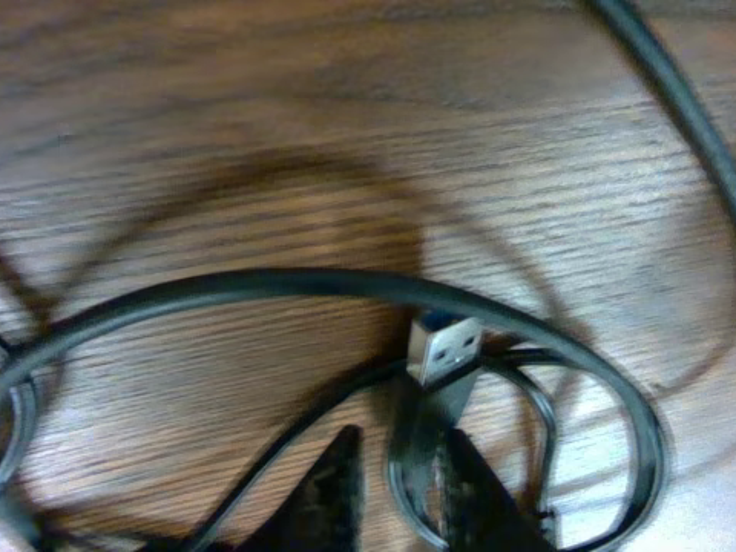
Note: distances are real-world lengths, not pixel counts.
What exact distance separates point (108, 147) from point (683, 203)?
9.5 centimetres

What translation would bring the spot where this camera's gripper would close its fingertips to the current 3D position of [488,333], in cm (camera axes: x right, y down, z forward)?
(1.6, -2.3, 0.0)

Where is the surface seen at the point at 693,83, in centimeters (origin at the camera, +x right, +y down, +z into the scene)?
(5.3, -3.1, 7.6)

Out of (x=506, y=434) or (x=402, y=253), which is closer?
(x=402, y=253)

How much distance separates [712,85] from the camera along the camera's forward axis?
7.6cm

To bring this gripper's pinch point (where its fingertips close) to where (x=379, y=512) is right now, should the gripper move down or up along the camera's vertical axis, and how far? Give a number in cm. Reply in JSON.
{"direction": "down", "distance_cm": 2.5}

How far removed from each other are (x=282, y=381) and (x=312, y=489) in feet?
0.095

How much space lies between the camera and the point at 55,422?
9.2 cm

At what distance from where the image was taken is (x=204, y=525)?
0.113 meters

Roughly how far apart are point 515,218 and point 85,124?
0.065m

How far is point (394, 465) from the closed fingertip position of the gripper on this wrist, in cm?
0.6

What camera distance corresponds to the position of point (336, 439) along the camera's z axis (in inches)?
3.36

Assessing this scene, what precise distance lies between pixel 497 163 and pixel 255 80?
0.125 feet

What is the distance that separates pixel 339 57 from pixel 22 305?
0.197ft

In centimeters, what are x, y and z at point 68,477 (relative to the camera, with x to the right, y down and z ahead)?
(-5.7, 3.8, 9.9)

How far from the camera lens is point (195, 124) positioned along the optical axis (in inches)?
2.72

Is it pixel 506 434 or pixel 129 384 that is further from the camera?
pixel 506 434

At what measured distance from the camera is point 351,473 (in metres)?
0.087

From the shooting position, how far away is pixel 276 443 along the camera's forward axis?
10.3 centimetres

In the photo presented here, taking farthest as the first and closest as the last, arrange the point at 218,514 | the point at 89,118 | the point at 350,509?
the point at 218,514 → the point at 350,509 → the point at 89,118

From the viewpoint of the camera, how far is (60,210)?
0.073 metres

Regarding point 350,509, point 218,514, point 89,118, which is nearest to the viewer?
point 89,118

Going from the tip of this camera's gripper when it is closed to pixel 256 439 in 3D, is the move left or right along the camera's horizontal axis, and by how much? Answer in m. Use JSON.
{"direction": "left", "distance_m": 0.030}

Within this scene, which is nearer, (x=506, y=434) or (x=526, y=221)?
(x=526, y=221)

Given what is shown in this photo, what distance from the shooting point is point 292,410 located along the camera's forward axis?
3.92 inches

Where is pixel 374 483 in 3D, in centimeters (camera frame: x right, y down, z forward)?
(0.2, 4.8, 11.4)
